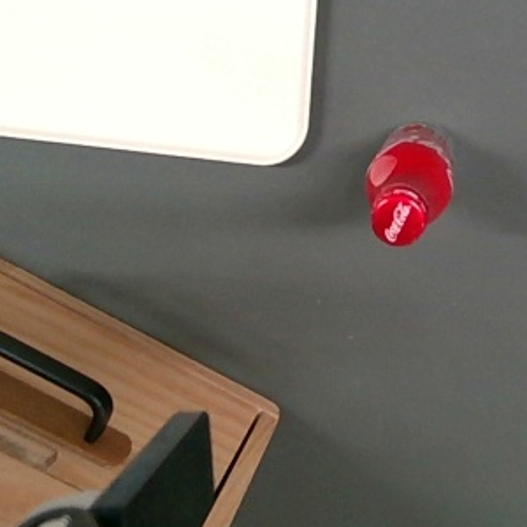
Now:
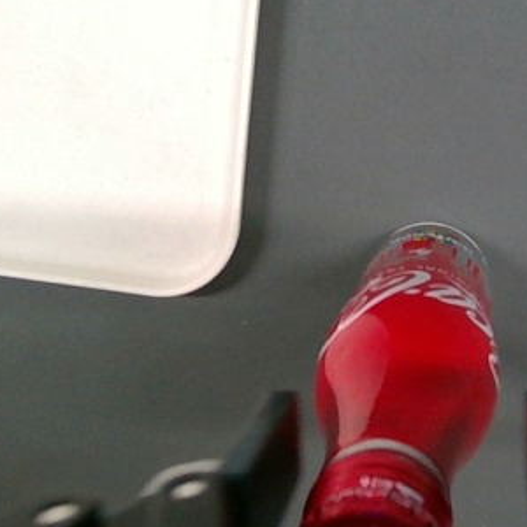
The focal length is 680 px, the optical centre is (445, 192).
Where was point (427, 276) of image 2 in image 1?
[417, 137]
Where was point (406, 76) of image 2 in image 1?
[403, 34]
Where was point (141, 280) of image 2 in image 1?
[250, 157]
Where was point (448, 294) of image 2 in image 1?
[428, 143]
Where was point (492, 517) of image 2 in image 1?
[458, 296]
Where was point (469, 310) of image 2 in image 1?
[437, 151]
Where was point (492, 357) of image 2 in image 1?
[448, 172]
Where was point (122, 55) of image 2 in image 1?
[236, 24]
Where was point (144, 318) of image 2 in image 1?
[251, 181]
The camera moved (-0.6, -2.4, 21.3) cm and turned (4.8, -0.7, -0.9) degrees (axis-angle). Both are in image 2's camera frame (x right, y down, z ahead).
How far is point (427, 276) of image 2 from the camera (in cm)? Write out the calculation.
In image 1: (417, 137)
Lens distortion: small
Without the rotation = (417, 137) rotated by (-4.8, 0.7, 0.9) degrees = (426, 194)
Parallax in y = 194 - 276 = -82 px
Pixels from centre = 194 - 192 = 2 px
Depth = (focal length * move down - pixels from centre * move ahead) / parallax = (680 * (-2.4) - 2 * 21.3) / (-82) = (-1632 - 42.6) / (-82) = -1674.6 / (-82) = 20.4 cm
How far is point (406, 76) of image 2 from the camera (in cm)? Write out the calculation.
In image 1: (403, 34)
Lens distortion: small
Without the rotation = (403, 34) rotated by (-4.8, 0.7, 0.9) degrees = (414, 93)
Parallax in y = 93 - 76 = 17 px
Pixels from centre = 93 - 192 = -99 px
Depth = (focal length * move down - pixels from centre * move ahead) / parallax = (680 * (-2.4) - (-99) * 21.3) / 17 = (-1632 - (-2108.7)) / 17 = 476.7 / 17 = 28.0 cm
